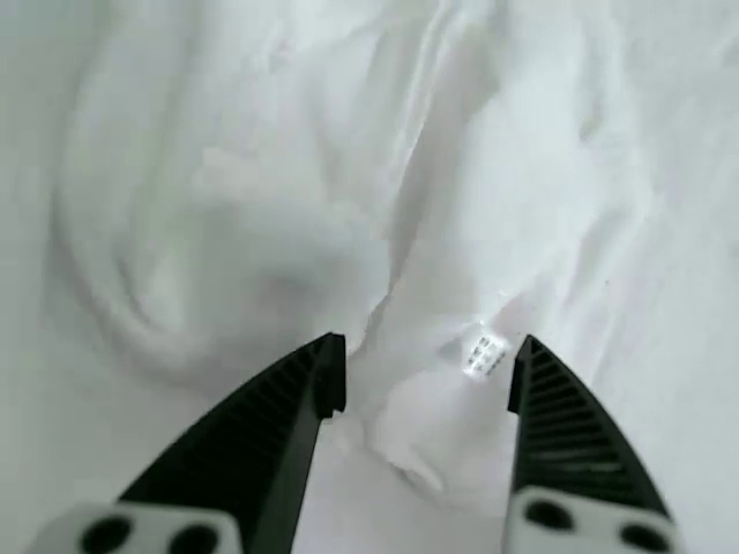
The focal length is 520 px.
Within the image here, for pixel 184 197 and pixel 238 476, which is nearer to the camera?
pixel 238 476

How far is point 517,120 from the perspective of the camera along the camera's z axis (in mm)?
155

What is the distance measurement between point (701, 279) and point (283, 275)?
5.10 inches

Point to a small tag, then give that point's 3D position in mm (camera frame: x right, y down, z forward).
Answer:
(486,352), at (42, 27, 171)

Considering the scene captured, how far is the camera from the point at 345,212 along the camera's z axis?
0.547 feet

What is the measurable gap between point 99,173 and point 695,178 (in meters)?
0.183

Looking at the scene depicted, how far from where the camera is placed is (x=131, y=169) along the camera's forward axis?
16.9cm

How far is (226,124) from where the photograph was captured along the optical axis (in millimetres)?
162

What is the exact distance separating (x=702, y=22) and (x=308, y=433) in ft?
0.496

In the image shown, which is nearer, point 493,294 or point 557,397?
point 557,397

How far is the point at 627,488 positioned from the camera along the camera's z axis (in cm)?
8.0

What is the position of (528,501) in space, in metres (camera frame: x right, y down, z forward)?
(0.025, 0.034, 0.077)

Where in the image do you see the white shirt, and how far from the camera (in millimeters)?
(290, 208), 168 millimeters

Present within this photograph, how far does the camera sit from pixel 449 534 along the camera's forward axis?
192 mm

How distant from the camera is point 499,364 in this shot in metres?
0.172

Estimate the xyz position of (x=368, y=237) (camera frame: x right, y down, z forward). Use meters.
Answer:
(0.004, -0.011, 0.168)

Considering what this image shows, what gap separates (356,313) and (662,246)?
9.6 cm

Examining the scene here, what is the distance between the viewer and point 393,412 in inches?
7.13
